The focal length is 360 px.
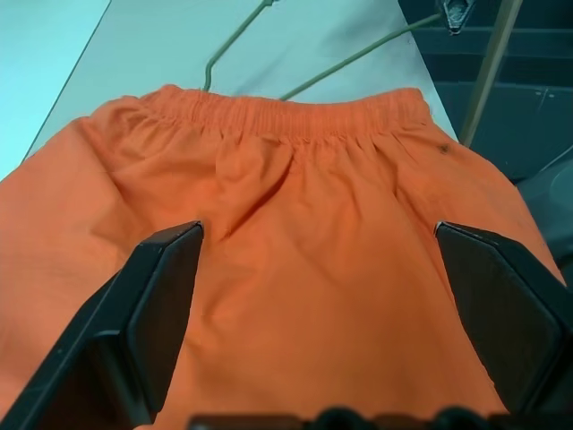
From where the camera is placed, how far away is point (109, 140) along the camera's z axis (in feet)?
0.938

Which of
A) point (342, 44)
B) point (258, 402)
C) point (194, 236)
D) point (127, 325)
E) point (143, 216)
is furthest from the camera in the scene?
point (342, 44)

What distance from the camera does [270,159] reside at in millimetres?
246

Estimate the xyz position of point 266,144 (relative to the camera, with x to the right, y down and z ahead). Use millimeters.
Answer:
(-14, -53, 255)

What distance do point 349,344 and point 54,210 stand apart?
0.222 meters

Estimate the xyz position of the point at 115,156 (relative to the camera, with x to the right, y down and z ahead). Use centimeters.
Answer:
(-13.3, -4.8, 27.4)

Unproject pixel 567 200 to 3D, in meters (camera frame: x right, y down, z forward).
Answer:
(0.285, -0.018, 0.351)

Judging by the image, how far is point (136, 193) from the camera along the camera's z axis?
0.246m

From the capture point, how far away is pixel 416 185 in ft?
0.690

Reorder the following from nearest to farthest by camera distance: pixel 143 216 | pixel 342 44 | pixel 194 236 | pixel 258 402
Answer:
pixel 194 236 → pixel 258 402 → pixel 143 216 → pixel 342 44

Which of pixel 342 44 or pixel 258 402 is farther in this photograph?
pixel 342 44

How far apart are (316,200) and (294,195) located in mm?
16

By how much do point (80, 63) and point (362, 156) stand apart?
38.1cm

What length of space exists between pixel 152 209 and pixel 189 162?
0.135ft

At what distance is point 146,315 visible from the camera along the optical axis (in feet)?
0.215

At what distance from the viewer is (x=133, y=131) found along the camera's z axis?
0.946ft

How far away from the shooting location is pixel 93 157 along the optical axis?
26.6 centimetres

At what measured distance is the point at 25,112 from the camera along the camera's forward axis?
1.245ft

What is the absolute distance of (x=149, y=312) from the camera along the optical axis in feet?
0.218

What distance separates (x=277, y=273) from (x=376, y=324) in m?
0.058

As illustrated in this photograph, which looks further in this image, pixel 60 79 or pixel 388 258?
pixel 60 79

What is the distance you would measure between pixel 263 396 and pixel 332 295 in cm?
5.8

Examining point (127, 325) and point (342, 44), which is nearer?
point (127, 325)
